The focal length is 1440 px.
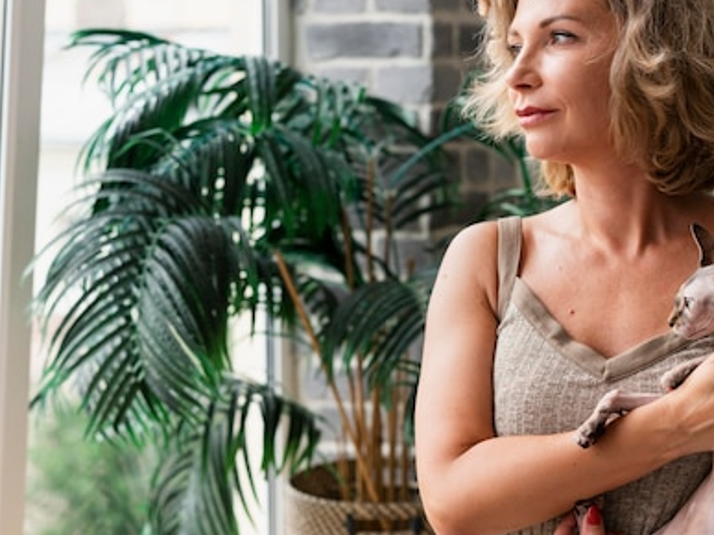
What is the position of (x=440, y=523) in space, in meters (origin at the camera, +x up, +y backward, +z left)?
(-0.27, -1.54, -0.09)

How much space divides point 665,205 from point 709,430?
0.30 metres

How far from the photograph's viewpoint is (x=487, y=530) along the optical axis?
1.50 meters

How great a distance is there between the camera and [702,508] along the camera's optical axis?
1426mm

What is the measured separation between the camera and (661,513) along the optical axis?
4.84 feet

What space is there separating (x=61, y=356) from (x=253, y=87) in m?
0.59

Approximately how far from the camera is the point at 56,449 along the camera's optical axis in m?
2.64

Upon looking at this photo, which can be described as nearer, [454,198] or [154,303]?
[154,303]

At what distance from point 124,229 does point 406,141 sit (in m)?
0.78

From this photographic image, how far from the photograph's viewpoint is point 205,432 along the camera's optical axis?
8.24 feet

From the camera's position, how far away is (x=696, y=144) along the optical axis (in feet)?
5.03

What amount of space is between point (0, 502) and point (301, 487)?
66 cm

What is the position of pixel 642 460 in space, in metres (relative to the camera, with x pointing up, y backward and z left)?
(-0.19, -1.39, -0.28)

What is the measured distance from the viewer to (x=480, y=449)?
1.50 m

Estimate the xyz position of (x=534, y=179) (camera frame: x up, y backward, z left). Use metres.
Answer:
(0.17, -2.85, -0.35)

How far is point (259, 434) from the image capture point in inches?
125

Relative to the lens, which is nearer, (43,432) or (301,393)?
(43,432)

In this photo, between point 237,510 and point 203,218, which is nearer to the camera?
point 203,218

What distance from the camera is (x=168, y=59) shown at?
2.54 metres

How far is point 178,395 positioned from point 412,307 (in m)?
0.49

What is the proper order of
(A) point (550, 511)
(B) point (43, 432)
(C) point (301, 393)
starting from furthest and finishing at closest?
(C) point (301, 393) > (B) point (43, 432) > (A) point (550, 511)

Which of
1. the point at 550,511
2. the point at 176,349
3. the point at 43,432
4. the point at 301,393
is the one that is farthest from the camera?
the point at 301,393

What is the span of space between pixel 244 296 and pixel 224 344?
24 centimetres
